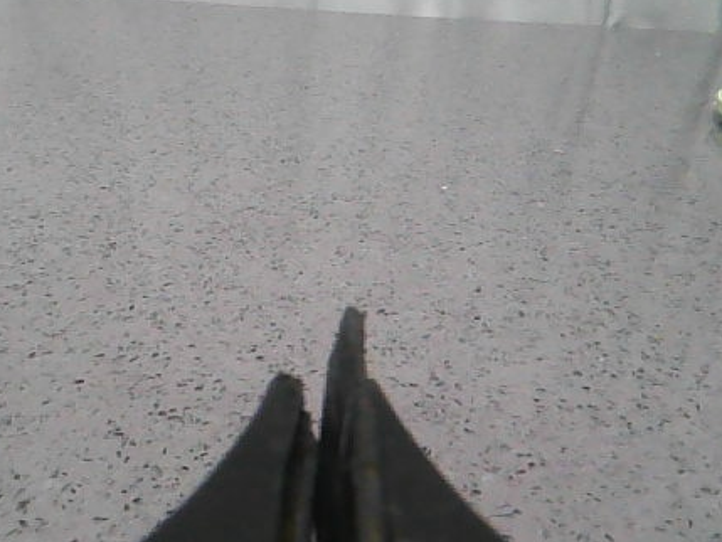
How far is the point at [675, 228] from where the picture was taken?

14.4 inches

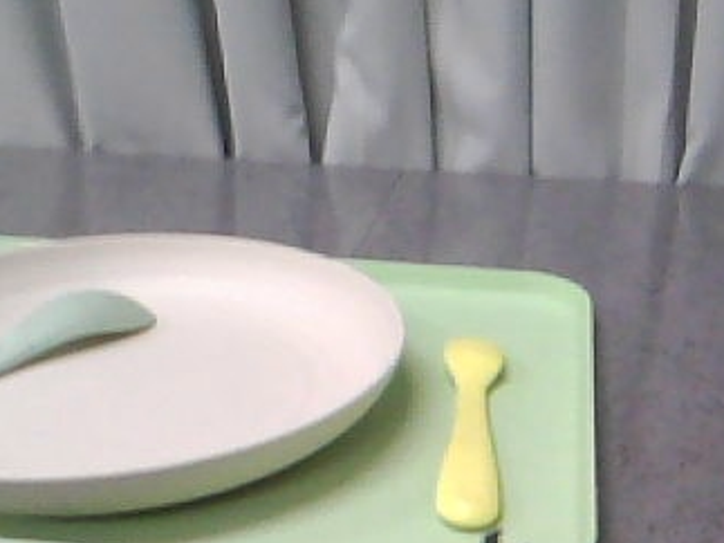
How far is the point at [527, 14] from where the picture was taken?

29.8 inches

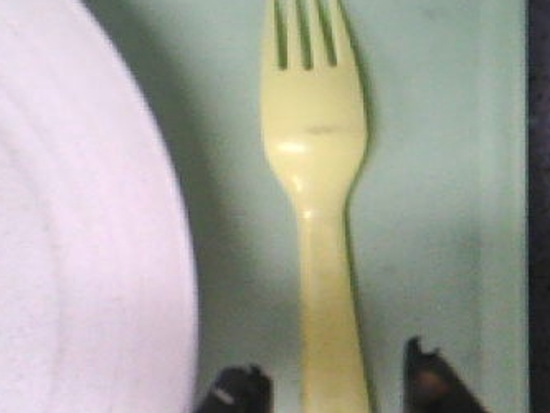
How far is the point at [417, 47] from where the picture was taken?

8.0 inches

